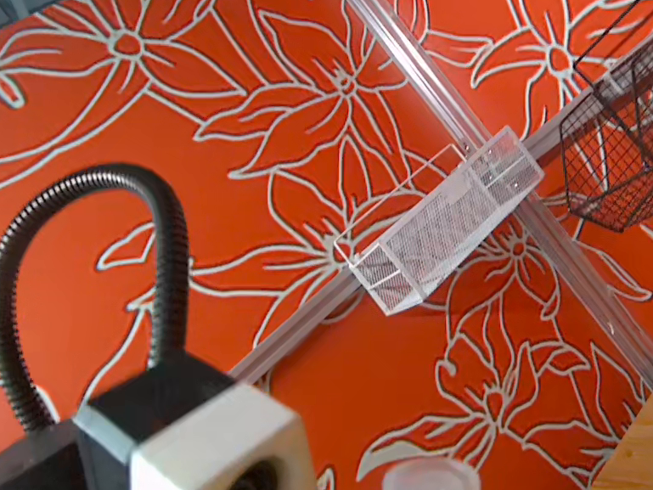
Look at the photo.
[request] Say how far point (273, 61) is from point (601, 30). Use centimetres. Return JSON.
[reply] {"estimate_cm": 47.2}
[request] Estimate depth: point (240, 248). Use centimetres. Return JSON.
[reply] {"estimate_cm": 79.4}
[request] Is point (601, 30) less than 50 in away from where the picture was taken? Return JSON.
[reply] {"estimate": true}
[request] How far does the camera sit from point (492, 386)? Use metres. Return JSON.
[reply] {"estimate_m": 0.815}
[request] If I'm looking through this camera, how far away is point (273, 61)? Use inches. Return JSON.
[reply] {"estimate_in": 34.1}
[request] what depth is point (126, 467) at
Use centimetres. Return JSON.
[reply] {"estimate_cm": 13.0}
